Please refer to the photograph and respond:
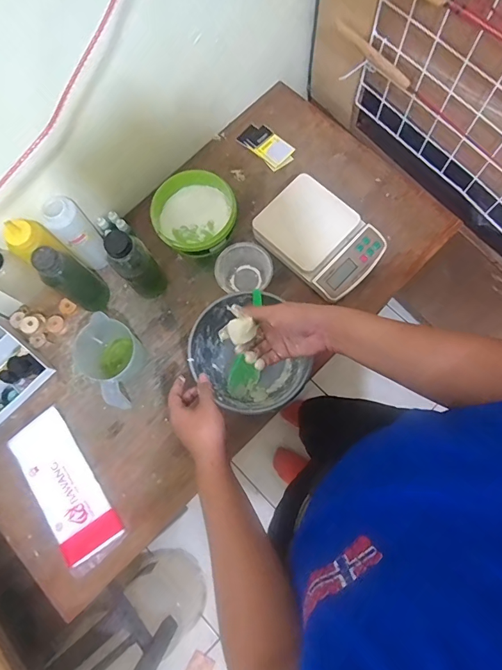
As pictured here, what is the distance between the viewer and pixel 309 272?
753mm

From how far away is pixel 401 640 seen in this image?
0.733 feet

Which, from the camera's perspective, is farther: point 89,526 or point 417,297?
point 417,297

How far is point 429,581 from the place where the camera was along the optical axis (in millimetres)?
242

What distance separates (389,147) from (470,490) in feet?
2.665

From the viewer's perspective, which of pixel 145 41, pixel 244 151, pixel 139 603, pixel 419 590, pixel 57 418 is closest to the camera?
pixel 419 590

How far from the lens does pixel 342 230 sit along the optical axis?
0.767m

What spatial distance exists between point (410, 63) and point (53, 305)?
765mm

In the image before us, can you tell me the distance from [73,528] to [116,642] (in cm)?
66.3

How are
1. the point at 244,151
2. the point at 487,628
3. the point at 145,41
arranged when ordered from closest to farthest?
the point at 487,628 < the point at 145,41 < the point at 244,151

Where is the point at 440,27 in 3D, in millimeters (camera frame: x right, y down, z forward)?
(285, -464, 625)

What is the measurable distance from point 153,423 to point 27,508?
0.259 meters

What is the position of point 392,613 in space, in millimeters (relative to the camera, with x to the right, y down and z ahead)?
(82, 161, 240)

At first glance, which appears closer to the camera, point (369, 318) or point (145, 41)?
point (369, 318)

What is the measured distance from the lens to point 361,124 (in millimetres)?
916

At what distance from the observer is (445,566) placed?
9.53 inches

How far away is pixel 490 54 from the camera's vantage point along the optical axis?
0.595 metres

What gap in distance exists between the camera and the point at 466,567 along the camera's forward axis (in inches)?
9.14

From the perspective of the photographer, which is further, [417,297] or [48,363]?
[417,297]

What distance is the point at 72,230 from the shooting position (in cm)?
68.5

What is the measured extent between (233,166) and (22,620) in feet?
3.985

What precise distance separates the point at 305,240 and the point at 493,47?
14.93 inches

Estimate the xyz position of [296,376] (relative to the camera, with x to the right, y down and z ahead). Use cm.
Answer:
(7.8, 7.1, 71.3)
